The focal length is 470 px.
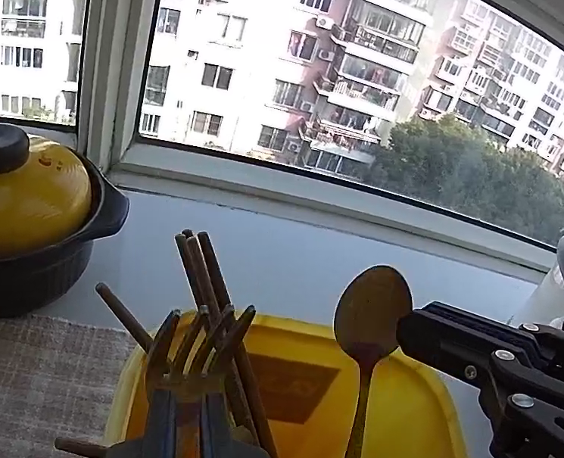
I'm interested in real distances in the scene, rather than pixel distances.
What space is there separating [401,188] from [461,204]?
0.101m

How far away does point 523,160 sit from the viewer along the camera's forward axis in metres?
0.586

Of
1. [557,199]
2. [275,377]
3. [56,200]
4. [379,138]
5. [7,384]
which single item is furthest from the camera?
[557,199]

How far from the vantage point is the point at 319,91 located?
511mm

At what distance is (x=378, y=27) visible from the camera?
468 millimetres

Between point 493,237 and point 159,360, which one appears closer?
point 159,360

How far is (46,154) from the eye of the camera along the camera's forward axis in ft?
1.033

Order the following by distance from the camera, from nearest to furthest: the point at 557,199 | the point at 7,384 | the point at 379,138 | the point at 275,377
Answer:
the point at 275,377
the point at 7,384
the point at 379,138
the point at 557,199

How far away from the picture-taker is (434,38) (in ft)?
1.566

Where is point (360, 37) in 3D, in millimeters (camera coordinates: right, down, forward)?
(92, -206, 473)

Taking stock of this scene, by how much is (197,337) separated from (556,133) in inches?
23.63

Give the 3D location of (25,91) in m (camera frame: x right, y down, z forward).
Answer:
(-0.283, -0.168, 0.461)

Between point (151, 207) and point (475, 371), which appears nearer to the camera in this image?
point (475, 371)

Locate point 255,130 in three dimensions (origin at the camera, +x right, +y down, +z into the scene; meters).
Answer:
(-0.028, -0.114, 0.532)

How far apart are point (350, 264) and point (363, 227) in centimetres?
7.9

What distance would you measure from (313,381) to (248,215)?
1.015ft

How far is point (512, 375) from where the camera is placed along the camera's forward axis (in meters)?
0.123

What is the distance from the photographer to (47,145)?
32.7 centimetres

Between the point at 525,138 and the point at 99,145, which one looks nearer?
the point at 99,145

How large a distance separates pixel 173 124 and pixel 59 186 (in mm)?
231

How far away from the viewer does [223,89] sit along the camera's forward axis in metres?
0.497

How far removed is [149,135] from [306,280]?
0.244 metres

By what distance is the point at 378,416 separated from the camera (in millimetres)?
222
